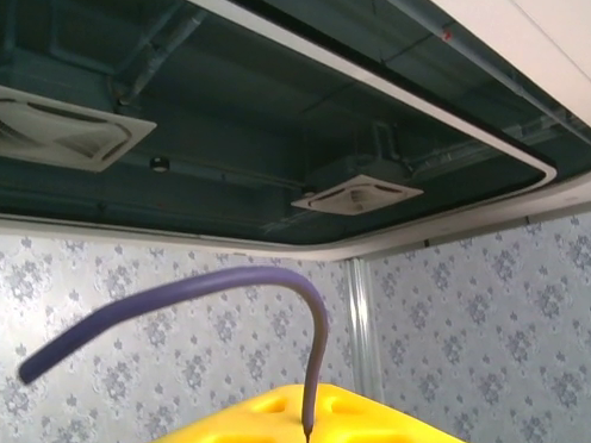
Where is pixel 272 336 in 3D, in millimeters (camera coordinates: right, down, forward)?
(-40, 198, 800)

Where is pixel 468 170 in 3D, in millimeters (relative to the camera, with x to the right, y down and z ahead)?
(1466, -427, 3943)

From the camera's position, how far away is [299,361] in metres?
0.828

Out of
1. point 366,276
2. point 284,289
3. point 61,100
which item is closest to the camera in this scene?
point 284,289

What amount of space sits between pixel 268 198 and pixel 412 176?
4.188 ft

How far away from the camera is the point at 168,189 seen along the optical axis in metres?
3.705

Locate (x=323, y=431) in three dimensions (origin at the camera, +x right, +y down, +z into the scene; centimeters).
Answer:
(0.4, 3.2, 7.0)

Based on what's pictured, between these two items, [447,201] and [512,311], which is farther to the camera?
[447,201]

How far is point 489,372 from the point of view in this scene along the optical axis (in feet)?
2.466

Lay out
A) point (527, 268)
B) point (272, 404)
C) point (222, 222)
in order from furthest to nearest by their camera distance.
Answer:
point (222, 222)
point (527, 268)
point (272, 404)

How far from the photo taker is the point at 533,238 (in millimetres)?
723

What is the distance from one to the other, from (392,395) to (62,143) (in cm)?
250.8

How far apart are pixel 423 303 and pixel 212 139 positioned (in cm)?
273.1

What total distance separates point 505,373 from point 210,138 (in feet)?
9.508

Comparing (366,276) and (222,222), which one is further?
(222,222)

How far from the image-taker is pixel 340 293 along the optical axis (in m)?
0.935

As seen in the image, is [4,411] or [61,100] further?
[61,100]

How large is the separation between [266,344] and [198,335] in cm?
13.2

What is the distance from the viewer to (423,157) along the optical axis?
3.835 meters

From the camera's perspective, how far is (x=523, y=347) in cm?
71.7

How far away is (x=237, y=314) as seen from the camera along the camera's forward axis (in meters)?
0.763

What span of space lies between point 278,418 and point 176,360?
0.644 metres

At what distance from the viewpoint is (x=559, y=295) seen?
0.687 metres
